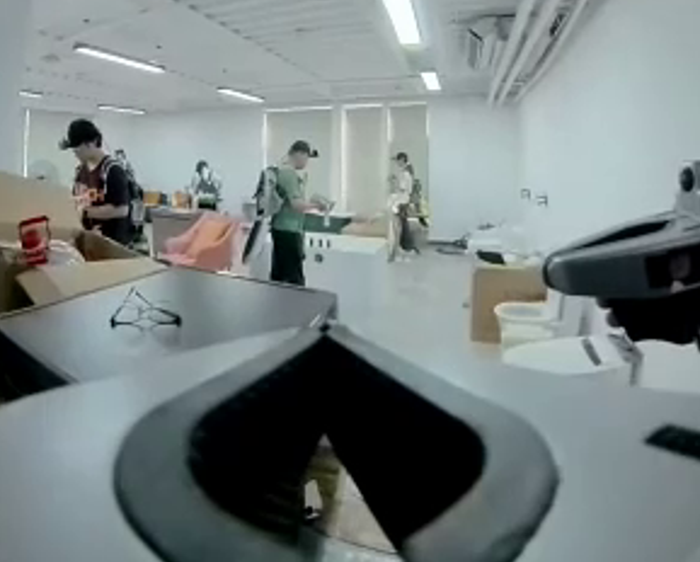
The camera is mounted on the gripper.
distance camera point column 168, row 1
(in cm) Around 222 cm.
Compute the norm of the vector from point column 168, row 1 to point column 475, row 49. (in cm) Straight line: 309 cm.
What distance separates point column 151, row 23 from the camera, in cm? That's 263 cm.
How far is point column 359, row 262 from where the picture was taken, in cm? 373 cm or so.
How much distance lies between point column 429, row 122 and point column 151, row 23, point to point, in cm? My estimate is 402 cm.
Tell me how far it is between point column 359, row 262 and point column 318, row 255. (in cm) Somewhere around 44 cm.
